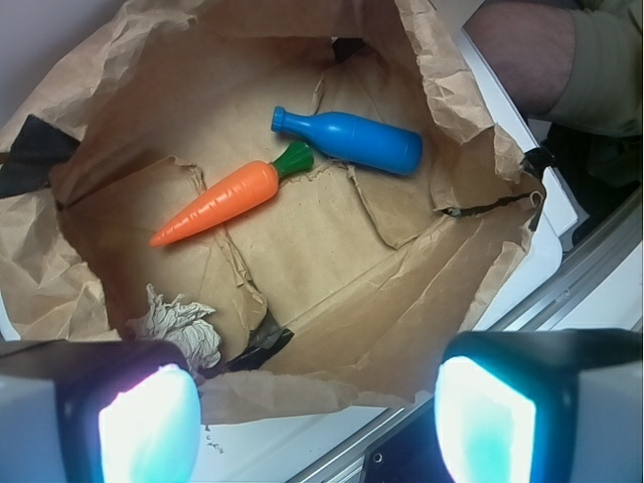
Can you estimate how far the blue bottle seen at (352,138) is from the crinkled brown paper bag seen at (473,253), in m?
Approx. 0.116 meters.
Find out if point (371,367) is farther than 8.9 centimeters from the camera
Yes.
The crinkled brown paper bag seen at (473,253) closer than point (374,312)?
Yes.
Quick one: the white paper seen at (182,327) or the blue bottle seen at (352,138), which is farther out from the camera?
The blue bottle.
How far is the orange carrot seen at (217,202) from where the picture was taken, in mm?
Approx. 221 millimeters.
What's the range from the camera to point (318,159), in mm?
Approx. 259 millimeters.
